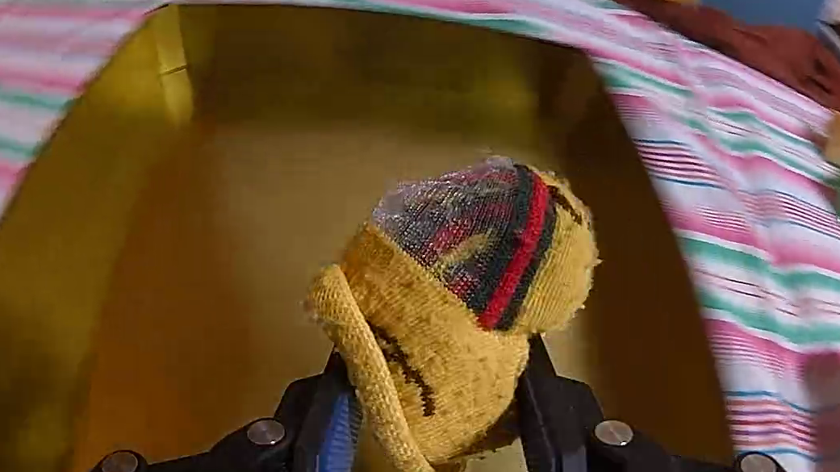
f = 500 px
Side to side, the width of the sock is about 4.5 centimeters.
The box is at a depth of 19.4 centimeters.
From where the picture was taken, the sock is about 9.6 centimeters away.
